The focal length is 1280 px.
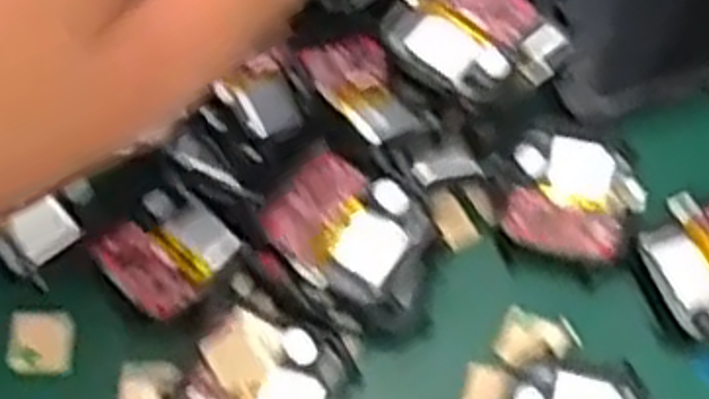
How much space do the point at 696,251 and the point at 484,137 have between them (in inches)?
2.69

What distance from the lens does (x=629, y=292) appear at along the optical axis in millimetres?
366

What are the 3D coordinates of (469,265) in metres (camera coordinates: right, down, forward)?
(0.034, 0.019, 0.376)

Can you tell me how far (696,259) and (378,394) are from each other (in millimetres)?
97

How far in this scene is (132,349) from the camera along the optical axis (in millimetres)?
359

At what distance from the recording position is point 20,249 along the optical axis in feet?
1.20

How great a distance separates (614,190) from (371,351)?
8.4cm

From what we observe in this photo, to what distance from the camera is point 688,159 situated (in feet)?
1.22

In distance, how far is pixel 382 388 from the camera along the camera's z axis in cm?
36.0

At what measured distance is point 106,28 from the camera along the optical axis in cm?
27.1

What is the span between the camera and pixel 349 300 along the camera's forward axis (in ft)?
1.12

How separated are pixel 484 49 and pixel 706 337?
101 millimetres

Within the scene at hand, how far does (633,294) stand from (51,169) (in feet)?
0.56

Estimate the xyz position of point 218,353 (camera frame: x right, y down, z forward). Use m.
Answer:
(-0.037, 0.041, 0.352)

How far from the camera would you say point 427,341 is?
0.37 meters

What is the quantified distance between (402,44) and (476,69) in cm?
2.4

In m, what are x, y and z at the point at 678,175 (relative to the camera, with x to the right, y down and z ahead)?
(0.094, -0.007, 0.371)

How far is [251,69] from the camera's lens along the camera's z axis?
0.36 meters
